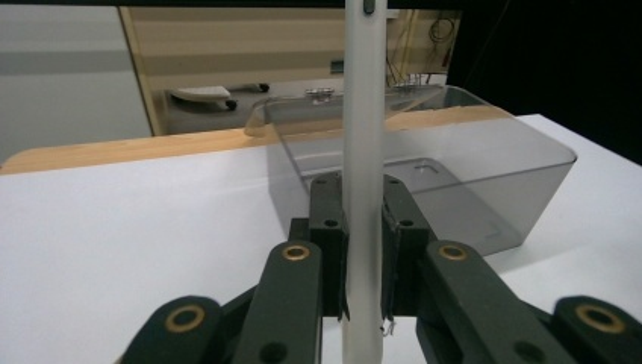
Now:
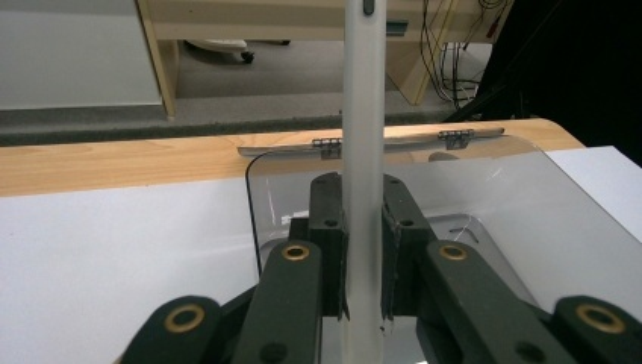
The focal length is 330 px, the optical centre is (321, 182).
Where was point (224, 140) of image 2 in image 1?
[231, 132]
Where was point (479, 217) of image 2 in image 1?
[438, 159]
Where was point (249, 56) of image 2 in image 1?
[232, 104]
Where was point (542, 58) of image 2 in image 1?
[490, 76]
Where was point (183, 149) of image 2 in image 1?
[199, 139]
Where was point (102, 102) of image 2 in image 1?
hidden
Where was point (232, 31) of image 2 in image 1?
[217, 78]
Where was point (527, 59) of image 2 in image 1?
[478, 78]
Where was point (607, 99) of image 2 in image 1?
[550, 104]
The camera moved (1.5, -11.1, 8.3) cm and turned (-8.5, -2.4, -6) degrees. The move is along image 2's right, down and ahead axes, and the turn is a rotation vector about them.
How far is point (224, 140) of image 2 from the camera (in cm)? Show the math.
Match in image 1: (231, 132)
Lens distortion: small
Without the rotation = (231, 132) rotated by (8.5, 2.4, 6) degrees = (251, 72)
Shift in y = 72 - 140 = -68 px
Pixels from centre = 72 - 182 = -110 px
Depth = (focal length · move down - pixels from centre · move ahead) / shift = (330 · (-11.1) - (-110) · 8.3) / (-68) = (-3663 - (-913)) / (-68) = -2750 / (-68) = 40.4 cm
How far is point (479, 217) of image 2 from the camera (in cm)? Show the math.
Match in image 1: (438, 159)
Lens distortion: small
Without the rotation = (438, 159) rotated by (8.5, 2.4, 6) degrees = (461, 122)
Shift in y = 122 - 217 = -95 px
Pixels from centre = 122 - 182 = -60 px
Depth = (focal length · move down - pixels from centre · move ahead) / shift = (330 · (-11.1) - (-60) · 8.3) / (-95) = (-3663 - (-498)) / (-95) = -3165 / (-95) = 33.3 cm
